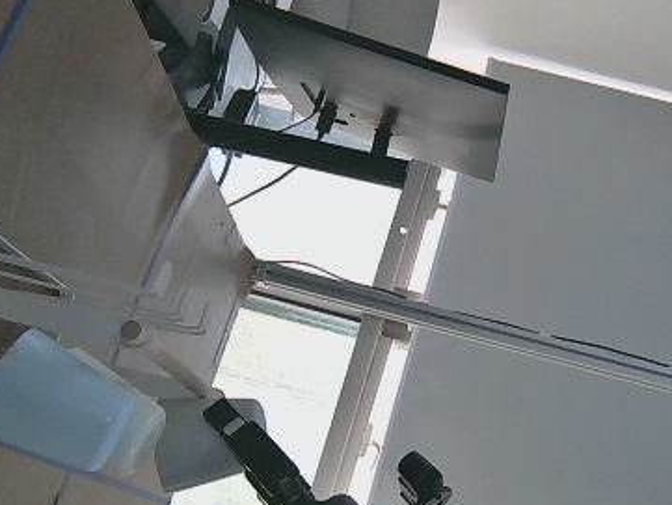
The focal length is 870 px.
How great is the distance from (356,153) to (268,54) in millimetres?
187

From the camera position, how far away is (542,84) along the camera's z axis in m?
2.775

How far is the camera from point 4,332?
74.4 cm

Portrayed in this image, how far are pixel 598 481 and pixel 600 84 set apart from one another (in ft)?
4.128

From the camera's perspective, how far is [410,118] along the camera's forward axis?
3.694ft

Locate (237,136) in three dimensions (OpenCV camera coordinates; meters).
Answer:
(-0.132, -0.155, 1.212)

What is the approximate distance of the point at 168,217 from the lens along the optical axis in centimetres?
103.2

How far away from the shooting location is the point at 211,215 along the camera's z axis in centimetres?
117.3

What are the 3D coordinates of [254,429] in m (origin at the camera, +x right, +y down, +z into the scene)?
(-0.066, 0.142, 0.697)

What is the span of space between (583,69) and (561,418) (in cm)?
112.2

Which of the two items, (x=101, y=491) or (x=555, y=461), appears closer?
(x=101, y=491)

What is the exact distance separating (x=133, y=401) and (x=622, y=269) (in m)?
2.212

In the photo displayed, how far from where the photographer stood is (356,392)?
9.052ft

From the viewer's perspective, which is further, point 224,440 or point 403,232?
point 403,232

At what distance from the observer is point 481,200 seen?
2.687 m

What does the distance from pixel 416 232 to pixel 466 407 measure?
72.0 centimetres

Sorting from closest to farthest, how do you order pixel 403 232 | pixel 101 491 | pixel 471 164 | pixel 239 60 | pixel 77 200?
pixel 77 200 < pixel 101 491 < pixel 471 164 < pixel 239 60 < pixel 403 232

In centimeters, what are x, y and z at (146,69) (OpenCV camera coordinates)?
(-18.3, -17.7, 88.6)

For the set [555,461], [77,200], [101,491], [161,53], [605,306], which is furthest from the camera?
[605,306]

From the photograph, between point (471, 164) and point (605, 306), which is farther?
point (605, 306)

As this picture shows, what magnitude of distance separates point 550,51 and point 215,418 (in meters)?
2.292

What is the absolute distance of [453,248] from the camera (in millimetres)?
2652

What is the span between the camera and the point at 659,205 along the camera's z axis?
102.89 inches
